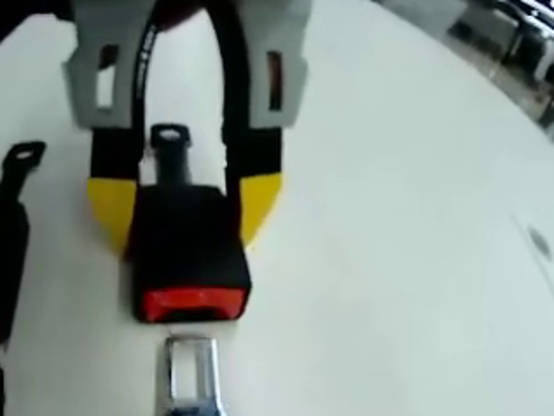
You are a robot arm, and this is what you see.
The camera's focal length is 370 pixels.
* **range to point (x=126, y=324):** 15 centimeters
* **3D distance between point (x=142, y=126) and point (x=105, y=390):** 11 centimeters
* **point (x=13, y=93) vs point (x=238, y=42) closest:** point (x=238, y=42)
